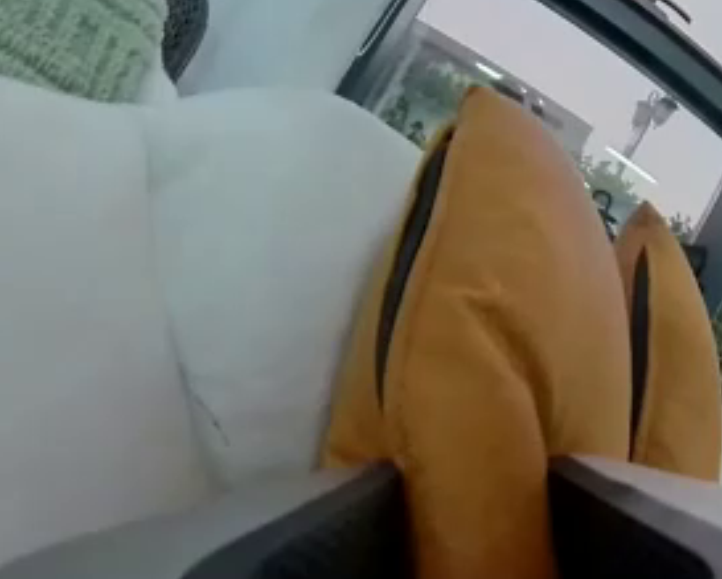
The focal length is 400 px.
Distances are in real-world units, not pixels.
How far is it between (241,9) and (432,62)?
0.461 m

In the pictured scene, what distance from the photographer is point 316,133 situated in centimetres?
22.3

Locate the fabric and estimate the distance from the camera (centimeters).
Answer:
[495,313], 8.7 centimeters

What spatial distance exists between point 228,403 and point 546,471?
0.123 meters

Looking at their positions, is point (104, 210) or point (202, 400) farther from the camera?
point (202, 400)

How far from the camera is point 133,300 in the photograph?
0.142m

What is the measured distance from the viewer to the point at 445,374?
0.086 meters

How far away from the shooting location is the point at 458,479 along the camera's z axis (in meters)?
0.081

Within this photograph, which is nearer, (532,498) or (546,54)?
(532,498)

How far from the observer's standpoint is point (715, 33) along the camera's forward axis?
599 mm

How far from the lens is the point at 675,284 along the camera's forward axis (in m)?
0.233

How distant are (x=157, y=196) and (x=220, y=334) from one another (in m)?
0.060

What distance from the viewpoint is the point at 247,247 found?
0.172 m

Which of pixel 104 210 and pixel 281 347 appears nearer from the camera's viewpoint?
pixel 104 210

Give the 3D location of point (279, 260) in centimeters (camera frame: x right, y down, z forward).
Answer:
(-3.5, -1.2, 17.6)

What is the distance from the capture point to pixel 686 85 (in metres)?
0.635

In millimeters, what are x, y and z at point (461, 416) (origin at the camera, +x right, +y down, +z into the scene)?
(21, 28, 83)

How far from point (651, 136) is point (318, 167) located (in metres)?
0.915
